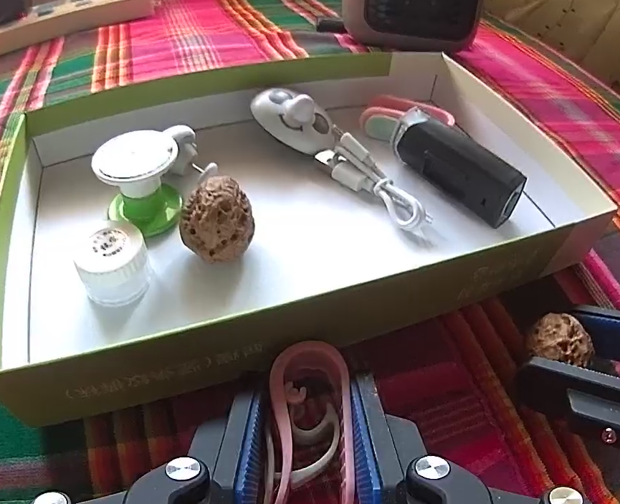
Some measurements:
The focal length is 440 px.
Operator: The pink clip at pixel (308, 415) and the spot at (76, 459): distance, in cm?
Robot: About 7.4 cm.
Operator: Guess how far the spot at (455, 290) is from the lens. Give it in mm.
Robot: About 144 mm.
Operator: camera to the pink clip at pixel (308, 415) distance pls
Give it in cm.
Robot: About 11.5 cm.
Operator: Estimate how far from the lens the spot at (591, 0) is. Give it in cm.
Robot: About 56.3 cm.
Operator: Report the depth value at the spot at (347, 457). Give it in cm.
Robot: About 10.1 cm.
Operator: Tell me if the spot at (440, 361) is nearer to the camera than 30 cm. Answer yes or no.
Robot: Yes.
